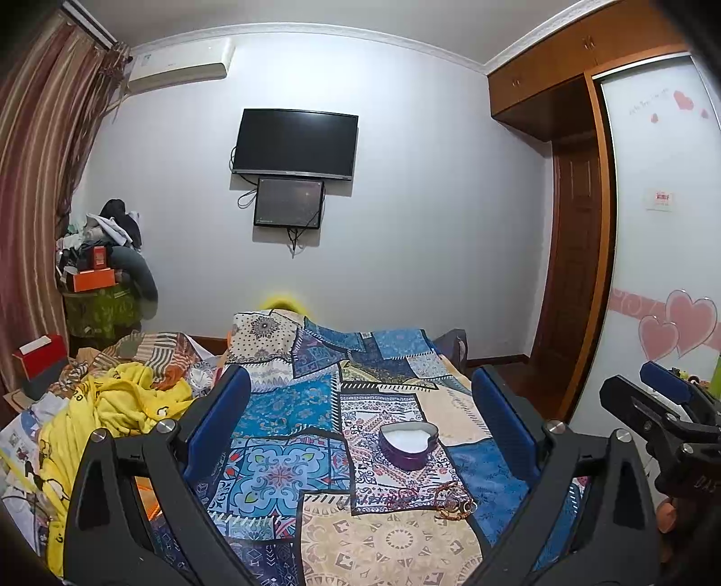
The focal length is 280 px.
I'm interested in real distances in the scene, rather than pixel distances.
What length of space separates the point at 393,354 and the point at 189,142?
5.777 ft

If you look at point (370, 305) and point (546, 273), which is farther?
point (546, 273)

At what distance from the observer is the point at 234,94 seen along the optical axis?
4.438 feet

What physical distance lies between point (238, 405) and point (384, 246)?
1701mm

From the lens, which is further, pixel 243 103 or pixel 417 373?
pixel 243 103

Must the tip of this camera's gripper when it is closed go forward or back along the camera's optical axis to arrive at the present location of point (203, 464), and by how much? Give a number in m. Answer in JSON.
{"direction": "back", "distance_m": 0.067}

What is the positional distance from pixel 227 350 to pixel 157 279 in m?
1.19

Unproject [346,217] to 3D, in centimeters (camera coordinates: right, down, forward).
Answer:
(-8.9, -45.3, 167.0)

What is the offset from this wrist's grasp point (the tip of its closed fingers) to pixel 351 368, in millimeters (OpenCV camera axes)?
(-22, 154, 527)

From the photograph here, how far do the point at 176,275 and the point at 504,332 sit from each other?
2.54 meters

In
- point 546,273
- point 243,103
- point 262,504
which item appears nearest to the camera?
point 262,504

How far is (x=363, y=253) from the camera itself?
1.74m

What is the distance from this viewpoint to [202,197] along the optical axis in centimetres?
145.9

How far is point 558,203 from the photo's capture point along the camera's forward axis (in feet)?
5.97

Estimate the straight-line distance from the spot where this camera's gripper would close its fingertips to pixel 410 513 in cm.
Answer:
27.4

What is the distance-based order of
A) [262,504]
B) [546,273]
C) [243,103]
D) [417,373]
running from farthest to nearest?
[546,273] > [243,103] > [417,373] > [262,504]

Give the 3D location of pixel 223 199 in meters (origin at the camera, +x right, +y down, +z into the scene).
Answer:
(-0.848, -0.558, 1.494)

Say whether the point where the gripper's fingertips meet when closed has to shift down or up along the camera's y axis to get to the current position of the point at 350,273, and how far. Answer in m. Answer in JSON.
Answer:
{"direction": "up", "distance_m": 0.140}

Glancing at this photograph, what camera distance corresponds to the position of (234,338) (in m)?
0.82

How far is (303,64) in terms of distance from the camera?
1392mm

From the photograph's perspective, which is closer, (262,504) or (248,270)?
(262,504)

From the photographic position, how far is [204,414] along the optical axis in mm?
74

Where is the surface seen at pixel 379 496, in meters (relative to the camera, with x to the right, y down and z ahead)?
(0.024, 0.263, 0.282)

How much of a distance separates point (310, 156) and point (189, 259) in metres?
1.00

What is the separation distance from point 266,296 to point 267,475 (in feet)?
4.83

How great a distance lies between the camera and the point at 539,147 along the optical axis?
185.1 centimetres

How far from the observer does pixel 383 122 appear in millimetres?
1586
